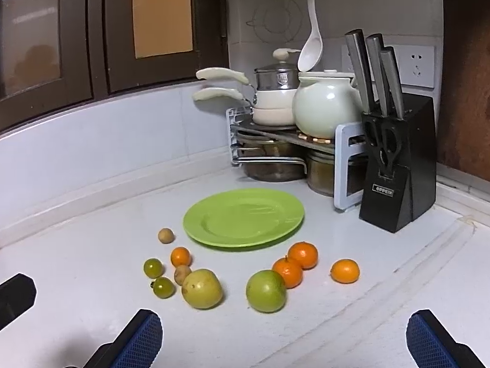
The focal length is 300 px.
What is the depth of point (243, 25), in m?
0.687
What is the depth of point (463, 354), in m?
0.074
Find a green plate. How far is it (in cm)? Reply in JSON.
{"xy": [241, 218], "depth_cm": 55.8}
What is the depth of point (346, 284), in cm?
39.0
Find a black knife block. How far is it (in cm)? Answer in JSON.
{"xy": [394, 200], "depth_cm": 47.9}
